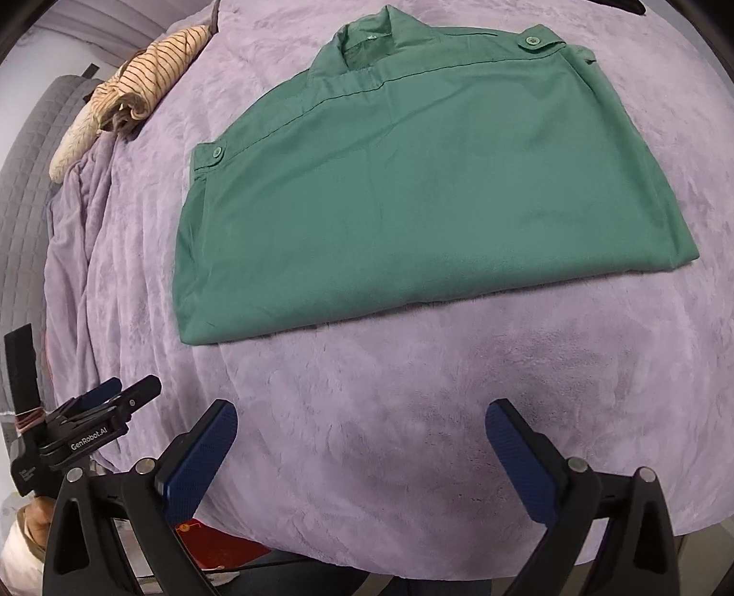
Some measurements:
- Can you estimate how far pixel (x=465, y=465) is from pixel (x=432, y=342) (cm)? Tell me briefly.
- The estimated distance from pixel (x=465, y=465) to pixel (x=432, y=342) is 9.6 cm.
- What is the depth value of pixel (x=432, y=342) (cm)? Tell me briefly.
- The depth of pixel (x=432, y=342) is 20.5 cm.
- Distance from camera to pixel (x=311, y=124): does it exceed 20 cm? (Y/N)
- Y
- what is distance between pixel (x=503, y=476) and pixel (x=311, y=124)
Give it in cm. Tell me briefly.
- The distance separating pixel (x=503, y=476) and pixel (x=311, y=124) is roughly 34.8 cm.
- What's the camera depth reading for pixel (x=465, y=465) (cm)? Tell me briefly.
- Pixel (x=465, y=465) is at a depth of 18.1 cm.
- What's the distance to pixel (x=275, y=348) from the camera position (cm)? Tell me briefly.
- Pixel (x=275, y=348) lies at roughly 25.5 cm from the camera.
